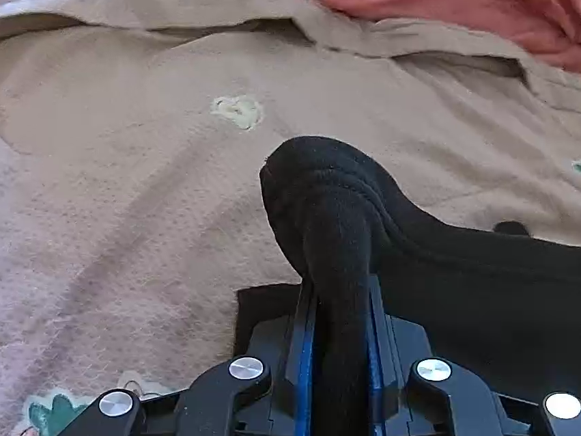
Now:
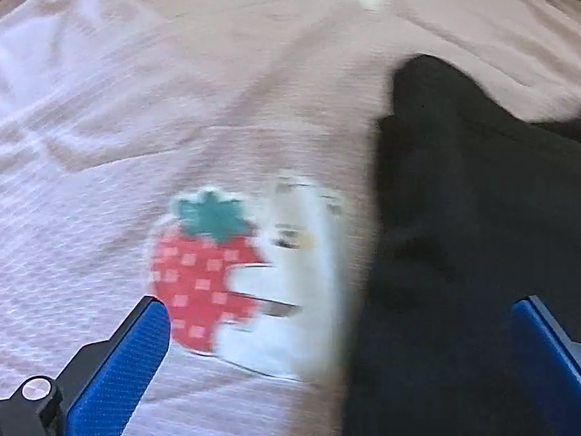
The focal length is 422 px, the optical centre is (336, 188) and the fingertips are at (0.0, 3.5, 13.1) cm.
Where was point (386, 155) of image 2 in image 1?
[243, 334]
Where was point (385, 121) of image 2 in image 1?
[244, 293]
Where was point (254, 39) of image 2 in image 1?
[106, 184]
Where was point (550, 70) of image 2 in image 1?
[460, 179]
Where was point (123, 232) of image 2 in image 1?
out of view
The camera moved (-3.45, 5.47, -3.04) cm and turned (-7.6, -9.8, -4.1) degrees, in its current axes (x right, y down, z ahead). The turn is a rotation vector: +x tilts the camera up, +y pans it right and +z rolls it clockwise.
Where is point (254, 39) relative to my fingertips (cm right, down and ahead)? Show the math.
Same point in image 1: (106, 184)
Lens distortion: too large to triangulate
Estimated depth: about 23.8 cm
Right of the camera: about -4.9 cm
Down from the camera: about -8.9 cm
From the fingertips = (right, down, depth) - fingertips = (-4.9, -8.9, 23.8) - (0.0, 3.5, 13.1) = (-4.9, -12.4, 10.7) cm
Would the fingertips close on that exact spot? no
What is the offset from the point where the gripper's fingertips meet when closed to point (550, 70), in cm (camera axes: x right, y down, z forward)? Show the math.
Same point in image 1: (460, 179)
Lens distortion: too large to triangulate
Estimated depth: about 28.2 cm
Right of the camera: about 16.3 cm
Down from the camera: about -8.9 cm
From the fingertips = (right, down, depth) - fingertips = (16.3, -8.9, 28.2) - (0.0, 3.5, 13.1) = (16.3, -12.4, 15.1) cm
Would the fingertips close on that exact spot? no
